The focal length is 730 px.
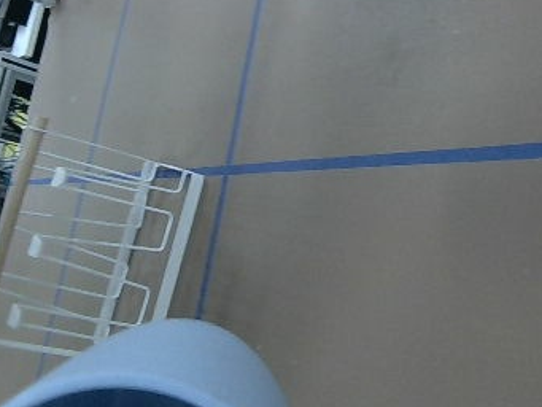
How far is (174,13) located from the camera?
1.011 meters

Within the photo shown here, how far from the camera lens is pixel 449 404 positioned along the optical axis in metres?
0.504

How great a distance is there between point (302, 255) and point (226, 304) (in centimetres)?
11.8

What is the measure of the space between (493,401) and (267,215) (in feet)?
1.038

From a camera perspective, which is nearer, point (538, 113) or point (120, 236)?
point (538, 113)

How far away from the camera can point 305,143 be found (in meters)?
0.715

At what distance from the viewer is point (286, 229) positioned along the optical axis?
71.0 centimetres

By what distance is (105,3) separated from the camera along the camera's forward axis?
124.9cm

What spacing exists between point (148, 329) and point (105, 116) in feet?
3.170

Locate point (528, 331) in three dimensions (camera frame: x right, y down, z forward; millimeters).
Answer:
(160, 79, 470)

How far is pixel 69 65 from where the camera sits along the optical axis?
1328mm

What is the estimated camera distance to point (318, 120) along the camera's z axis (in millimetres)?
713

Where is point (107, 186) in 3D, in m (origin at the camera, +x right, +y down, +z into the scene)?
(-0.226, -0.023, 1.007)

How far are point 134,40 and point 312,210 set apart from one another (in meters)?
0.545

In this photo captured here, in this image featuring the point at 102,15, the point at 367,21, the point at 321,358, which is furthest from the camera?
the point at 102,15

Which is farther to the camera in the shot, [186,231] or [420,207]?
[186,231]

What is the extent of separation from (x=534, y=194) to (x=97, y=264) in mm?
634

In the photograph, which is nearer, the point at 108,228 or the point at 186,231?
the point at 186,231

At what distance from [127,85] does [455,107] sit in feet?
2.079

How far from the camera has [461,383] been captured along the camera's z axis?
0.500 meters

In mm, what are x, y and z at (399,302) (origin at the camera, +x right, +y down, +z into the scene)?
(97, 75, 567)

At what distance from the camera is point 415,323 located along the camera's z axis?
0.548 meters

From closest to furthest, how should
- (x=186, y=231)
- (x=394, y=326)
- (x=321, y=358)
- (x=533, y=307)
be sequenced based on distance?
1. (x=533, y=307)
2. (x=394, y=326)
3. (x=321, y=358)
4. (x=186, y=231)
